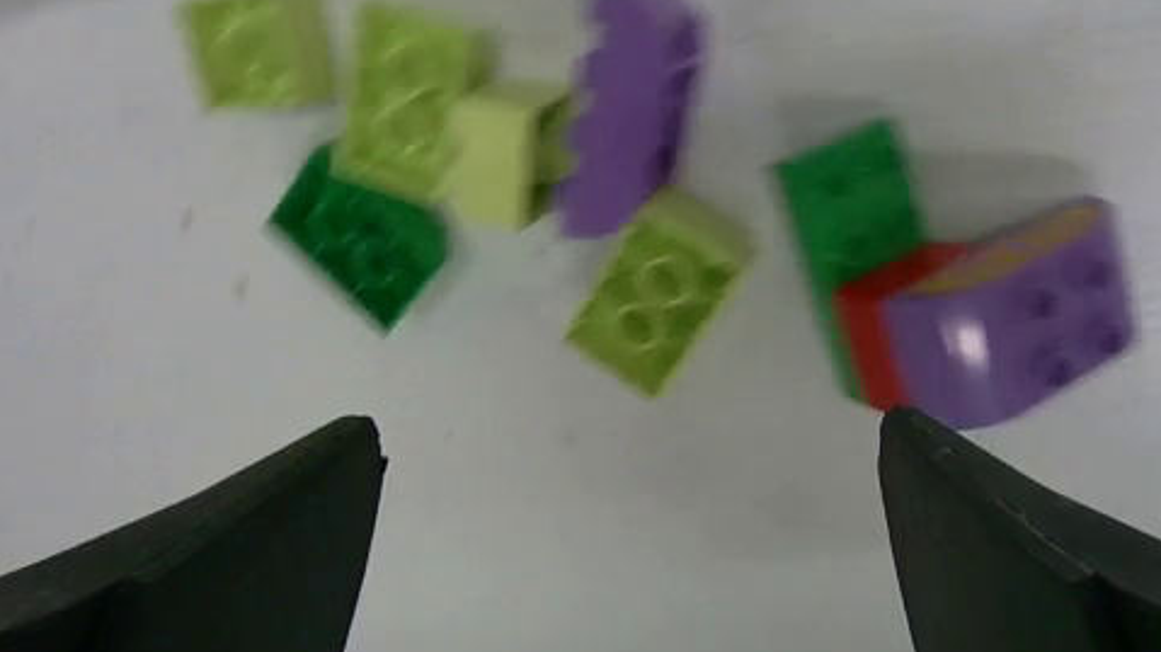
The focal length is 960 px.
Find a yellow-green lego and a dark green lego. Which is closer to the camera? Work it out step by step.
Yellow-green lego: pixel (682, 258), depth: about 24.0 cm
Dark green lego: pixel (379, 246), depth: about 26.5 cm
Compare the depths: 24.0 < 26.5
Closer: yellow-green lego
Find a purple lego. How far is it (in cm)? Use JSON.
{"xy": [643, 69], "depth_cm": 21.4}
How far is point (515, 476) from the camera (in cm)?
31.1
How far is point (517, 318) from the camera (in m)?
0.29
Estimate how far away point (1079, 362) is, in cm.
20.3
